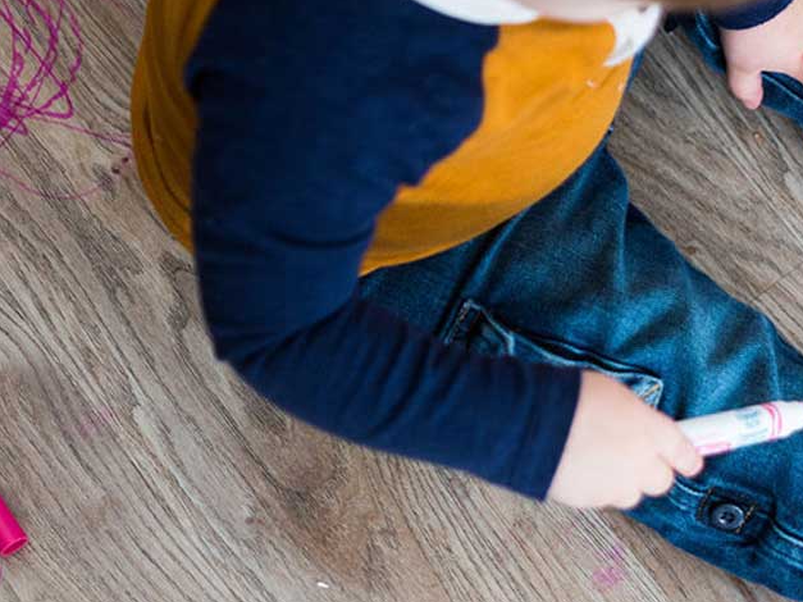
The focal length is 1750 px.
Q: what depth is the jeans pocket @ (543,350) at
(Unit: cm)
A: The jeans pocket @ (543,350) sits about 76.3 centimeters away.
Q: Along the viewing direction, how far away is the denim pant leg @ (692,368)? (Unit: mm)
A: Its depth is about 767 millimeters.
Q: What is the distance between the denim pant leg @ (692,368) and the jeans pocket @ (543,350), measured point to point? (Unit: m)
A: Approximately 0.066 meters.
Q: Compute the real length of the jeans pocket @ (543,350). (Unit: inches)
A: I make the jeans pocket @ (543,350) about 3.8 inches.
